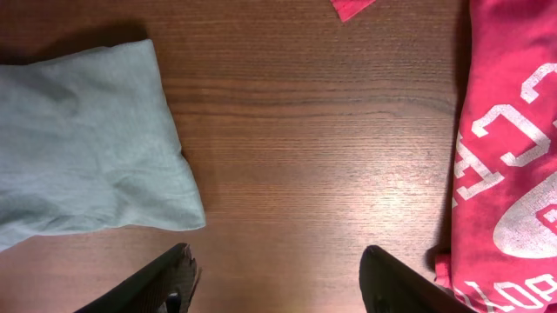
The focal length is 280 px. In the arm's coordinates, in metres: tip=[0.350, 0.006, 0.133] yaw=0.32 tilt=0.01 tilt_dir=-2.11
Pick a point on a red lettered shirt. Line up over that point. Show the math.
Red lettered shirt: at (498, 272)
Going straight down, the gripper lands at: (278, 125)
Error right in the picture ≈ 0.186 m
Error up in the picture ≈ -0.113 m
Picture right, in the arm's axes = (cos(yaw), sin(yaw)) = (cos(0.32), sin(0.32)) = (0.949, 0.315)
Picture up, in the arm's axes = (-sin(yaw), cos(yaw)) = (-0.315, 0.949)
Move = error right · picture right + error up · picture up = 0.186 · (0.949, 0.315) + (-0.113) · (-0.315, 0.949) = (0.212, -0.049) m
New position = tip + move = (0.350, 0.006) + (0.212, -0.049) = (0.562, -0.043) m
Length of the move = √(0.212² + (-0.049)²) = 0.218 m
Lined up already (within 0.02 m)? 0.218 ≥ 0.02, so no
